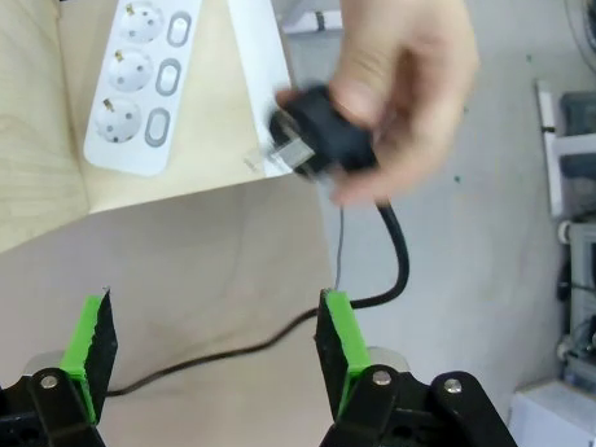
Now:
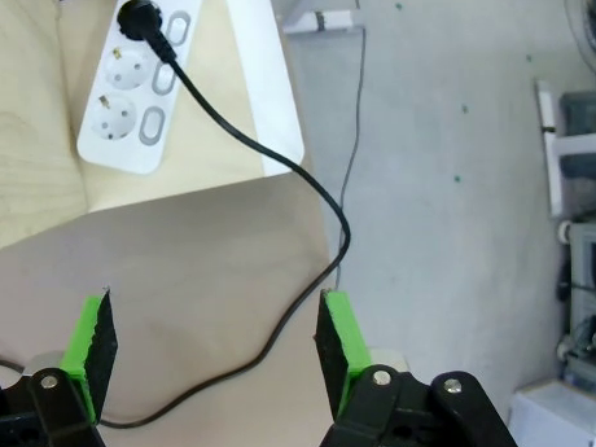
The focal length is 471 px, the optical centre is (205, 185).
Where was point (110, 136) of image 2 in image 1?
[115, 139]
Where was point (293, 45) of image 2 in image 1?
[293, 46]
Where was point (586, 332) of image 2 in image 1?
[586, 332]
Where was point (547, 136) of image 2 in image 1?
[547, 136]
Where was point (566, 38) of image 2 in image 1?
[567, 38]
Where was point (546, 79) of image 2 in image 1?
[546, 79]
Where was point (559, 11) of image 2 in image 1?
[558, 10]
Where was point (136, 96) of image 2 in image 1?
[140, 98]
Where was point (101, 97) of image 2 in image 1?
[105, 100]
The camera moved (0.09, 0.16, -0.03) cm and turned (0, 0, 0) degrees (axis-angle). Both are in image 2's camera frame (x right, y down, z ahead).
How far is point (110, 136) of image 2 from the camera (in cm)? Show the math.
Match in image 1: (115, 139)
Lens distortion: small
Corrected for the turn = (115, 139) rotated by (0, 0, 0) degrees = (115, 139)
Disparity in x = 115 − 110 = 5 px, too small to triangulate
Depth ≈ 37.0 cm
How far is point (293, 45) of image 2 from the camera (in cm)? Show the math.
Match in image 1: (293, 46)
Lens distortion: too large to triangulate
Depth ≈ 140.4 cm
